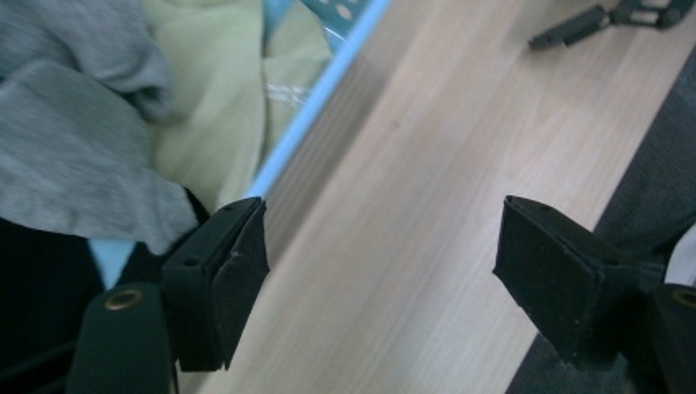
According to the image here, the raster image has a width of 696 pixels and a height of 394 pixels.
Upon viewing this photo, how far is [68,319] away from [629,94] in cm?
36.8

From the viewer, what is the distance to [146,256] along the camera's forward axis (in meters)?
0.178

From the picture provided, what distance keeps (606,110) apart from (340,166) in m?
0.189

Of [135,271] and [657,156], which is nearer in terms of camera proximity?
[135,271]

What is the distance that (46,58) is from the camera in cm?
16.9

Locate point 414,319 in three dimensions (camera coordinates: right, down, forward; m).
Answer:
(0.040, 0.074, 0.216)

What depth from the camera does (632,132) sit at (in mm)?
245

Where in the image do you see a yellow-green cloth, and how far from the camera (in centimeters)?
(219,99), 18.4 centimeters

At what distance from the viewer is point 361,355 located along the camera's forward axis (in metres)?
0.210

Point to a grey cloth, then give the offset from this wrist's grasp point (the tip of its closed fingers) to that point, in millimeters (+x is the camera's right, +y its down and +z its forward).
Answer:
[74, 155], offset (-128, -26, 39)

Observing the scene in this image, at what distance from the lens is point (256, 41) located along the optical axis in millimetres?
184

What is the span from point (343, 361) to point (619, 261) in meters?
0.175

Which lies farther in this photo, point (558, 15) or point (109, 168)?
point (558, 15)

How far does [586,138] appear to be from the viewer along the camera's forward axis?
0.786 feet

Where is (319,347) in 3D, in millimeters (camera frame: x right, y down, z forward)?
(-17, 87, 206)

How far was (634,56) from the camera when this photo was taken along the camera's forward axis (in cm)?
24.8

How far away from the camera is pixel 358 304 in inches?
8.31

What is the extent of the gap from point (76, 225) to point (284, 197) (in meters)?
0.098
